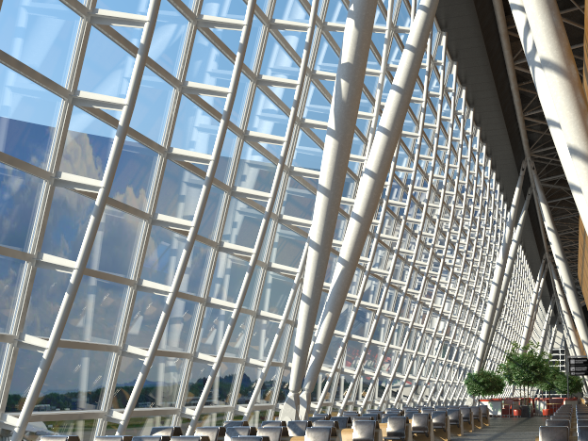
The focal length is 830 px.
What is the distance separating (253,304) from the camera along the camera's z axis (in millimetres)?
18865

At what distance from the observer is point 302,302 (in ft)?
57.4

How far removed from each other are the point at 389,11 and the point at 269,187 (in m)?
6.45

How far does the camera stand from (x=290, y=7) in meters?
18.1

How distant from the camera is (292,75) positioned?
61.6 ft

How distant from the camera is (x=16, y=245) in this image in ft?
36.4

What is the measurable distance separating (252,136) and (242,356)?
202 inches

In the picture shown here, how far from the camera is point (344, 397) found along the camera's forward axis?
1084 inches

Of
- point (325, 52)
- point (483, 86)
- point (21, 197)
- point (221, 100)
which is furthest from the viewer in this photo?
point (483, 86)

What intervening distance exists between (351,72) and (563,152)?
536 cm

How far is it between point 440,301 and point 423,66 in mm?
16542

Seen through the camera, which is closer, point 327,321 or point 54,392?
point 54,392

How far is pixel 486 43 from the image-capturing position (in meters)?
31.5

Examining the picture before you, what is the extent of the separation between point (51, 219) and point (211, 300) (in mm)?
5188

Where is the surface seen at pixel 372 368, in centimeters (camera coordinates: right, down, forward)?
(293, 550, 3051)

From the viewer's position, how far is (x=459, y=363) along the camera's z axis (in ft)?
151

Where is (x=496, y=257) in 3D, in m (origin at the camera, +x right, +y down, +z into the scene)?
(13.99, 2.55, 57.36)

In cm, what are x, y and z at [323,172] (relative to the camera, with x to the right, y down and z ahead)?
(61, -94, 1724)

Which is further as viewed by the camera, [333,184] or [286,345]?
[286,345]

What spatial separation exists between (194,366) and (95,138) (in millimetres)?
5845

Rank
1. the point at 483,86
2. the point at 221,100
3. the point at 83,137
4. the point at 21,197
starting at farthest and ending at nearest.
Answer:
the point at 483,86, the point at 221,100, the point at 83,137, the point at 21,197

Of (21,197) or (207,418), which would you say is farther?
(207,418)

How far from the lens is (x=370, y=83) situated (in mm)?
24063
